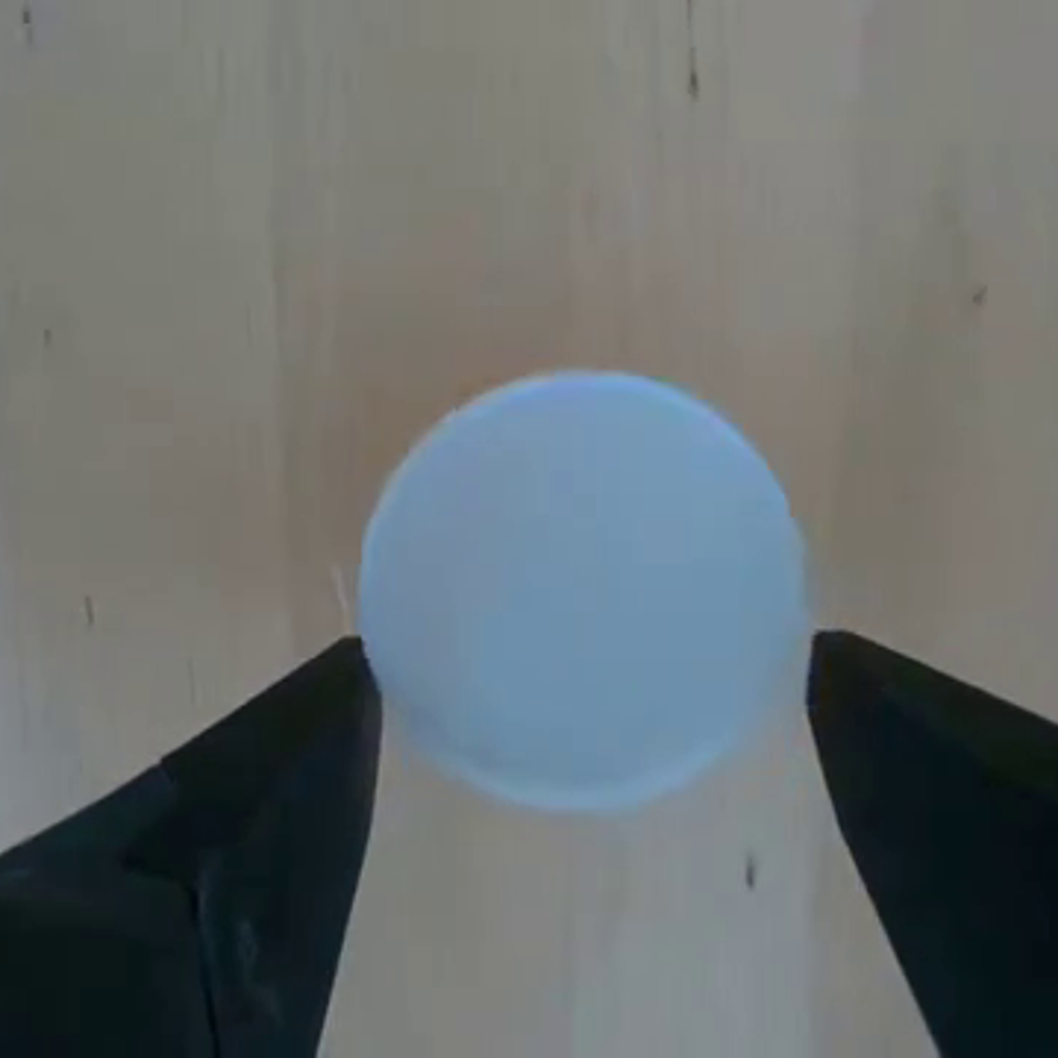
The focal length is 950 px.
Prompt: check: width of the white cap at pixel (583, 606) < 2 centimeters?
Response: nope

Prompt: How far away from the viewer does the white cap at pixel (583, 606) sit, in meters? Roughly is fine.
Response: 0.09

